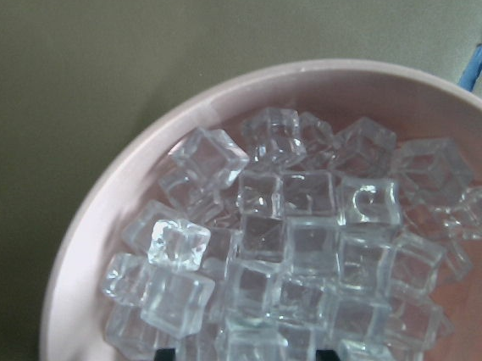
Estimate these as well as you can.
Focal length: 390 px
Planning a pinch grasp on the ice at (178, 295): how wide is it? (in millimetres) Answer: Approximately 26 millimetres.
